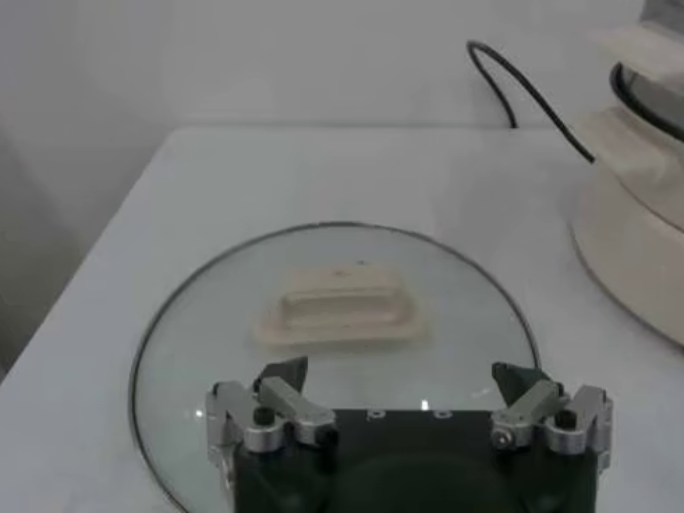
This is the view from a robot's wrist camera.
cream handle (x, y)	343,307
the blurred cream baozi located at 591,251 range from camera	blurred cream baozi not found
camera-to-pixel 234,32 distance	544 mm
